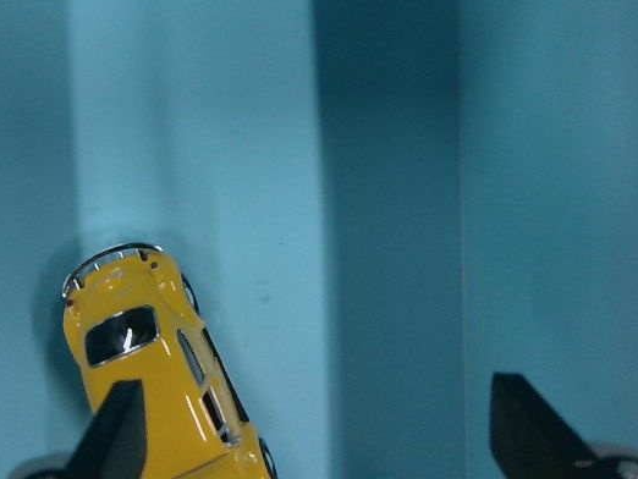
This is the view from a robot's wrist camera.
<question>I'm trying to aim at the car seen at 135,325 — tell me the sideways and up/down shift.</question>
<answer>59 mm left and 7 mm up should do it.</answer>
<question>With 20 mm more along my pointing direction, would I still be short of the car seen at 135,325?</question>
<answer>yes</answer>
